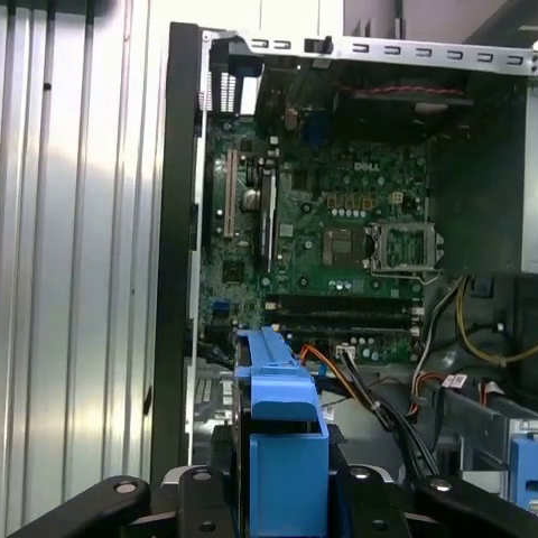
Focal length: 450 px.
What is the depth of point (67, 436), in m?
0.456
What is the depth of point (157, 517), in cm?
10.4
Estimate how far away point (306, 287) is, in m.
0.452
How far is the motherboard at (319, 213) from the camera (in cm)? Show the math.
True span ~ 20.6 cm
Edge pixels: (301, 344), (329, 143)
Apparent span = sqrt((329 - 301)**2 + (344 - 143)**2) = 203 px
Distance = focal length * true span / apparent span = 450 * 20.6 / 203 = 45.7 cm
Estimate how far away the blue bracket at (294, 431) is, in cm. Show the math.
True span ~ 2.1 cm
Edge pixels: (250, 435), (327, 429)
Apparent span = sqrt((327 - 250)**2 + (435 - 429)**2) = 77 px
Distance = focal length * true span / apparent span = 450 * 2.1 / 77 = 12.3 cm
